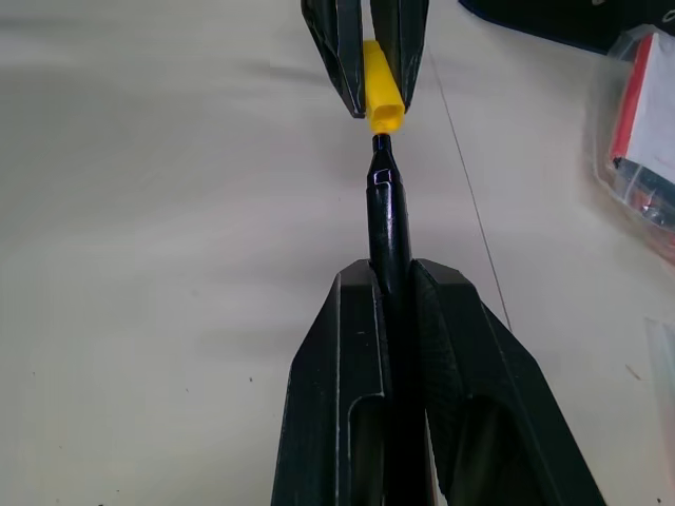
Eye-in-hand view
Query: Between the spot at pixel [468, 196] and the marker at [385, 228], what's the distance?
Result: 9.4 in or so.
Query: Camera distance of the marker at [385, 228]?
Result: It's roughly 3.8 in from the lens.
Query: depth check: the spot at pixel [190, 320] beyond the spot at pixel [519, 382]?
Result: Yes.
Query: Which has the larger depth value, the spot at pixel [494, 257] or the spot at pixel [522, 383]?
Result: Looks like the spot at pixel [494, 257].
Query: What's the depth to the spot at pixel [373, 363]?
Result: Roughly 2.4 in from the viewpoint.
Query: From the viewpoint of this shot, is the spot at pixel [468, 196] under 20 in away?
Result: Yes.
